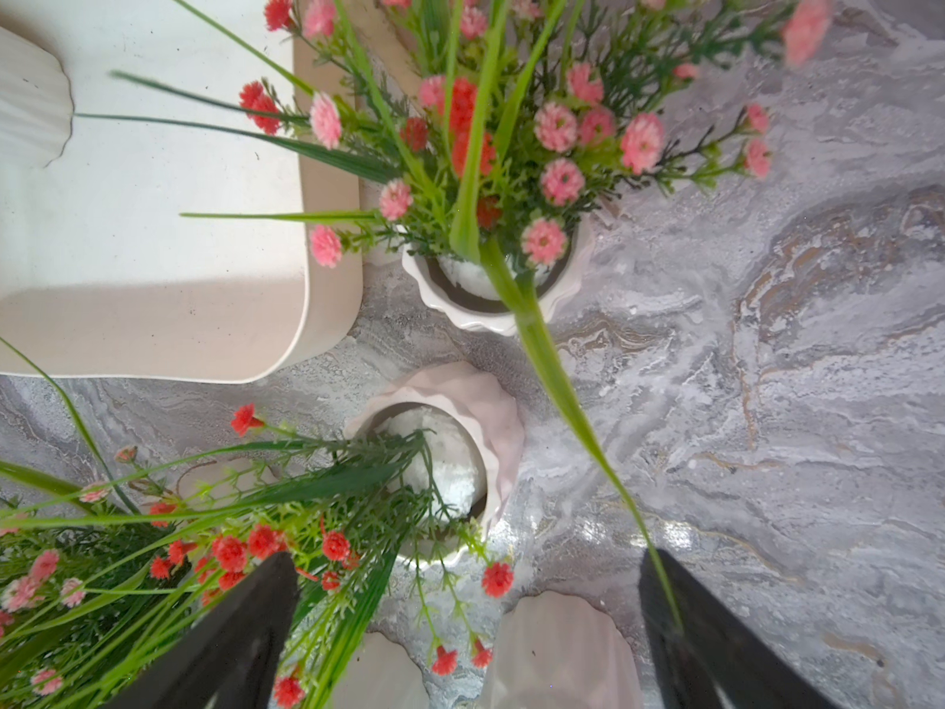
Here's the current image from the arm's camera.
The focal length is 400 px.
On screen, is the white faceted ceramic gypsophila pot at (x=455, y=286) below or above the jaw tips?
above
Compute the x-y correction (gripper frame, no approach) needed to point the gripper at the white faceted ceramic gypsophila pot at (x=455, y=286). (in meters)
0.005 m left / 0.025 m up
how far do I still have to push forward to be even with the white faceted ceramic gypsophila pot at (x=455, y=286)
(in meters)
~0.127 m
